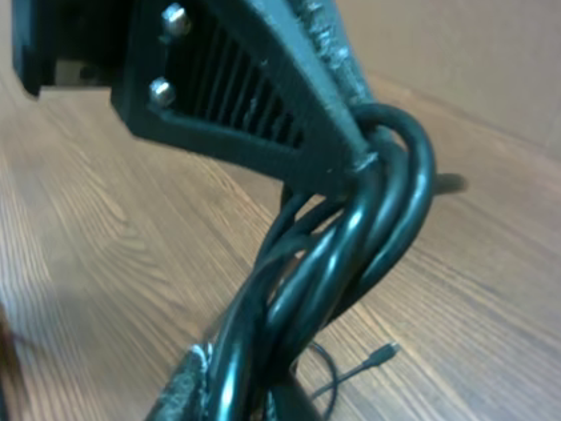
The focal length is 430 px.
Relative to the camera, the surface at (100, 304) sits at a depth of 495 millimetres.
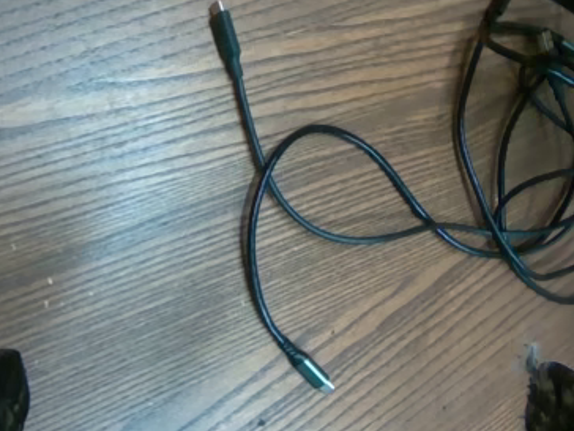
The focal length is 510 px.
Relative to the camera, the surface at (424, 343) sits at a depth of 334 millimetres.
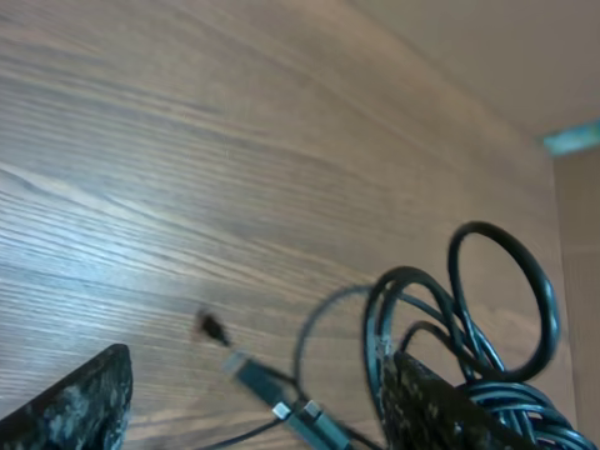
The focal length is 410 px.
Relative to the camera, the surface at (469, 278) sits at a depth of 629 millimetres.
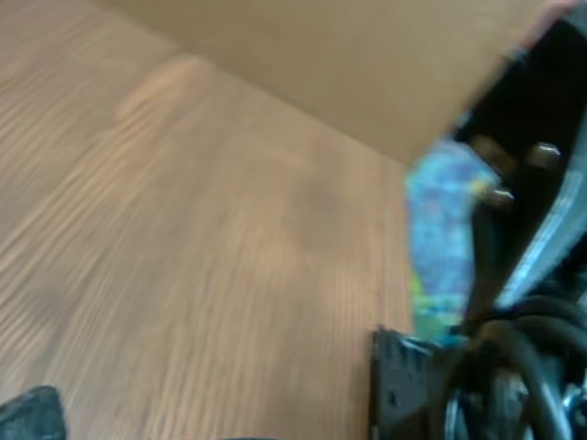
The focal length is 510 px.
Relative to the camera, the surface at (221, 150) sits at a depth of 682 millimetres.
